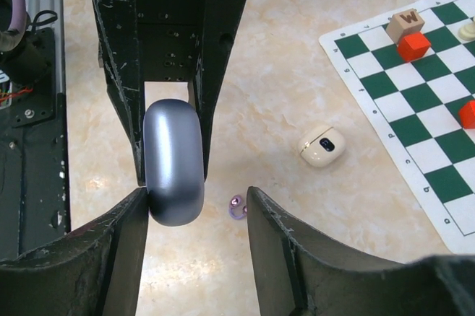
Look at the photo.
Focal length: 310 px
**Question:** How far away from the fingertips is the wireless bluetooth earbuds at (321,147) (inches)?
**Answer:** The gap is 10.3 inches.

**Question:** Is the chessboard at (436,142) further left than the gripper is?
**Answer:** no

**Question:** Quick one: depth of the chessboard at (436,142) (inches)?
**Answer:** Close to 14.7 inches.

